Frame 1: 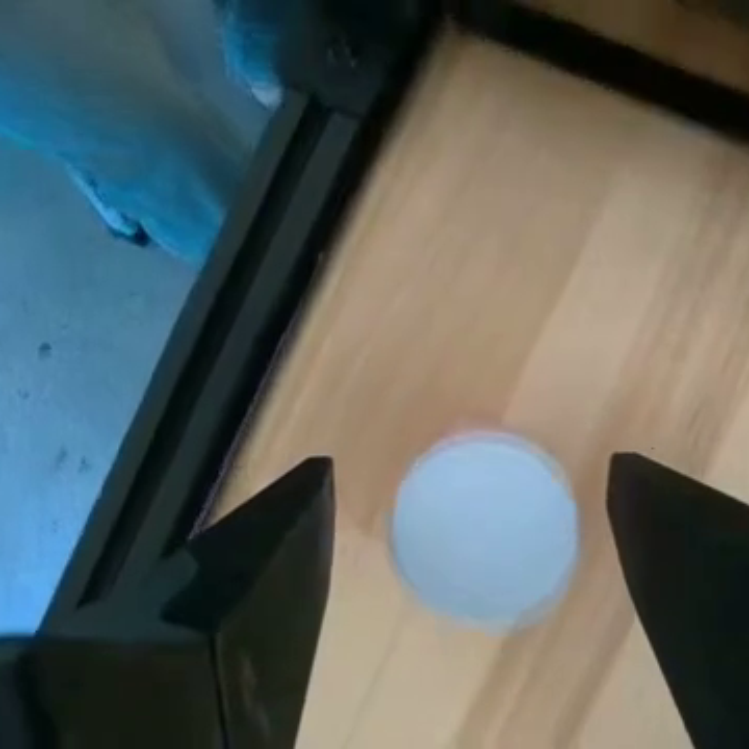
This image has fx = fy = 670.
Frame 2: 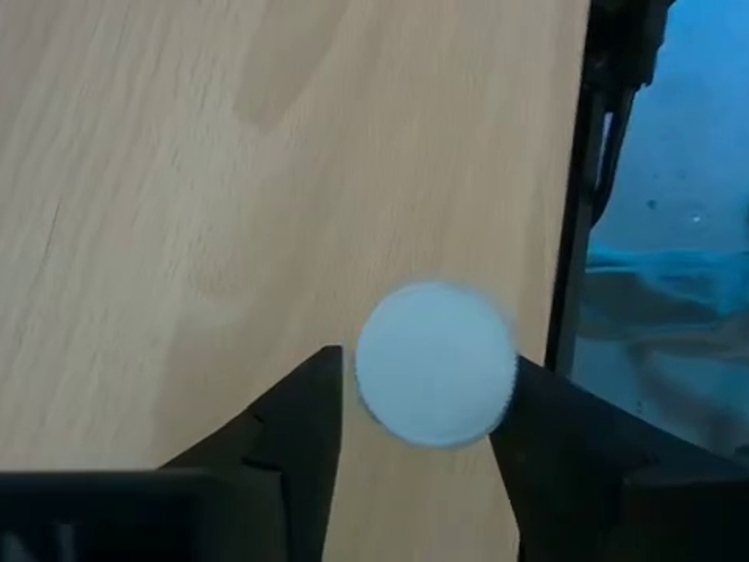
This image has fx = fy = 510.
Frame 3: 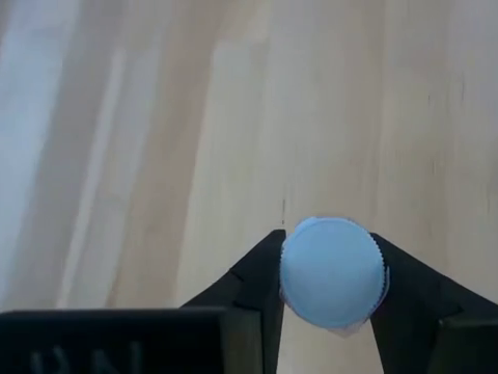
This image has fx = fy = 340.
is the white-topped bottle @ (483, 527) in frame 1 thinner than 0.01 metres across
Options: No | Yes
No
